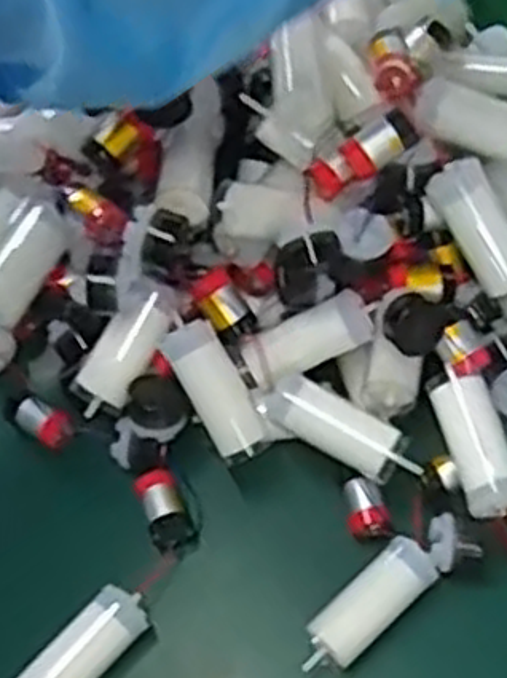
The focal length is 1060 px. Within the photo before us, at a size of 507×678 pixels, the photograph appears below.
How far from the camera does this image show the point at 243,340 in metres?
0.40

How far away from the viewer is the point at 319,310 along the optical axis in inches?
15.54

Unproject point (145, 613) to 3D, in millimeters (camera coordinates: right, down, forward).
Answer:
(-39, 98, 376)

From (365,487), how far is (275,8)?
168mm

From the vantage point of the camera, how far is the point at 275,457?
0.41 m

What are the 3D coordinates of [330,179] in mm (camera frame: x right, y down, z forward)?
(28, -57, 387)

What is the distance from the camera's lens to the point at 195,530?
398 mm

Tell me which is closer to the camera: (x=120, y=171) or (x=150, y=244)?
(x=150, y=244)

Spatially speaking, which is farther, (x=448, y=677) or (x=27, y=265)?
(x=27, y=265)

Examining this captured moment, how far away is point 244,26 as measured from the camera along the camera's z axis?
1.071ft

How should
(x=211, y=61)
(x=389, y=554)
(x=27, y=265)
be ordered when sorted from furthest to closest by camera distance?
(x=27, y=265)
(x=389, y=554)
(x=211, y=61)

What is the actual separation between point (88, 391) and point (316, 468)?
3.57 inches

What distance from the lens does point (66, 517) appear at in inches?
16.01

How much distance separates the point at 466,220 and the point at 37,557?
0.659ft

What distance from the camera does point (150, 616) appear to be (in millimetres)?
383

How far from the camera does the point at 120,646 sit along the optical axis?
366 millimetres

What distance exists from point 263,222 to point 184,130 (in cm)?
5.7

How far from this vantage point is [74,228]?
1.387 ft

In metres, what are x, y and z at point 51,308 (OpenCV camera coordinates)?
(-0.077, -0.011, 0.420)

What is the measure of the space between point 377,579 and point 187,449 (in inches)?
3.65

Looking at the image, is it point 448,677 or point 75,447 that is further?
point 75,447

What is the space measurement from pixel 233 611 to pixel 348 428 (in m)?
0.08

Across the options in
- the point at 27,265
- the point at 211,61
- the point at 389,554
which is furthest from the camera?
the point at 27,265
